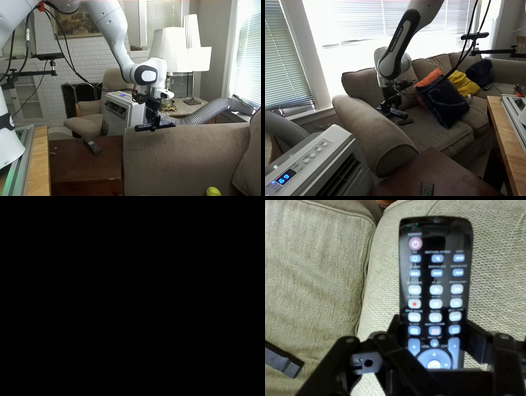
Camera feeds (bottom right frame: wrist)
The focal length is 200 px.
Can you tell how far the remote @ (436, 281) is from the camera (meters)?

0.14 meters

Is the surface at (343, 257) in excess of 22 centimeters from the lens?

Yes

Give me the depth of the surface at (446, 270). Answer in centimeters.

13 centimeters

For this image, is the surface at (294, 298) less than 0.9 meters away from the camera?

Yes

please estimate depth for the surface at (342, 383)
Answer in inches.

4 inches

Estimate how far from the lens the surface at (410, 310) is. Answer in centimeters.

14 centimeters

